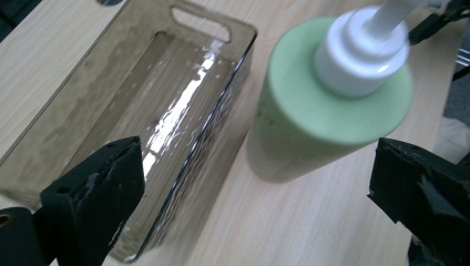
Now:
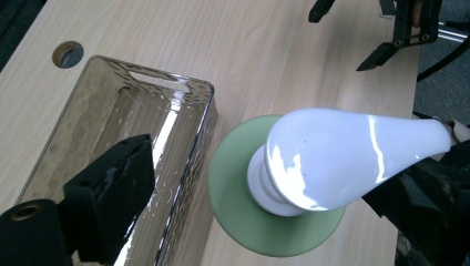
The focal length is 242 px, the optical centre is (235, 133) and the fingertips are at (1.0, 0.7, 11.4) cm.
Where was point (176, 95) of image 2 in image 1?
[213, 46]
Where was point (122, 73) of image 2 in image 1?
[164, 12]
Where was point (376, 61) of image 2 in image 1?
[422, 33]
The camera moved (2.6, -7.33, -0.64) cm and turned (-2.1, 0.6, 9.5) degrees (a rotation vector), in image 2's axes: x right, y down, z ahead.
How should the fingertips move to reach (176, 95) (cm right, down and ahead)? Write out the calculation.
Match in image 1: (213, 46)
Lens distortion: small
Corrected for the turn = (213, 46) rotated by (2.1, -0.6, -9.5) degrees = (195, 41)
Parallax in y = 41 - 95 = -54 px
Pixels from centre = 41 - 133 = -92 px
Depth = (focal length × move down - pixels from centre × move ahead) / parallax = (242 × (-7.33) - (-92) × (-0.64)) / (-54) = (-1773.86 - 58.88) / (-54) = -1832.74 / (-54) = 33.9 cm
Right of the camera = (x - centre x) × depth / focal length = (176 - 235) × 33.9 / 242 = -8.3 cm
Down from the camera = (y - centre y) × depth / focal length = (95 - 133) × 33.9 / 242 = -5.3 cm
From the fingertips = (right, down, depth) - fingertips = (-8.3, -5.3, 33.9) - (1.0, 0.7, 11.4) = (-9.3, -6.0, 22.5) cm
If I closed now, would that point be between the fingertips? no
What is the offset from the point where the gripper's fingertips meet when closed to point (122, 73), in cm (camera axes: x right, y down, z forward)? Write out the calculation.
Match in image 1: (164, 12)
Lens distortion: small
Corrected for the turn = (164, 12) rotated by (2.1, -0.6, -9.5) degrees = (140, 14)
Parallax in y = 14 - 73 = -59 px
Pixels from centre = 14 - 133 = -119 px
Depth = (focal length × move down - pixels from centre × move ahead) / parallax = (242 × (-7.33) - (-119) × (-0.64)) / (-59) = (-1773.86 - 76.16) / (-59) = -1850.02 / (-59) = 31.4 cm
Right of the camera = (x - centre x) × depth / focal length = (122 - 235) × 31.4 / 242 = -14.7 cm
Down from the camera = (y - centre y) × depth / focal length = (73 - 133) × 31.4 / 242 = -7.8 cm
From the fingertips = (right, down, depth) - fingertips = (-14.7, -7.8, 31.4) - (1.0, 0.7, 11.4) = (-15.7, -8.5, 20.0) cm
If I closed now, would that point be between the fingertips? no
